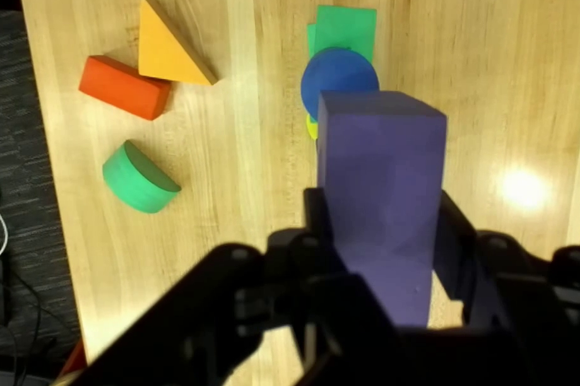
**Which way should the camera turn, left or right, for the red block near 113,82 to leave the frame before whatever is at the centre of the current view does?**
Right

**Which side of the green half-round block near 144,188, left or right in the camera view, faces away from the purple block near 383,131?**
Left

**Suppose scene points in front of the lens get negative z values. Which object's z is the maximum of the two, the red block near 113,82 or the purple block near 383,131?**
The purple block

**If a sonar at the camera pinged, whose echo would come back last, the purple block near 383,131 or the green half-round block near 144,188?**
The green half-round block

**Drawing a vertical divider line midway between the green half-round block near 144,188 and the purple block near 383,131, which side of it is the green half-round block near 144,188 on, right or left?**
Left

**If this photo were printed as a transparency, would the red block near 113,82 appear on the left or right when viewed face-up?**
Left

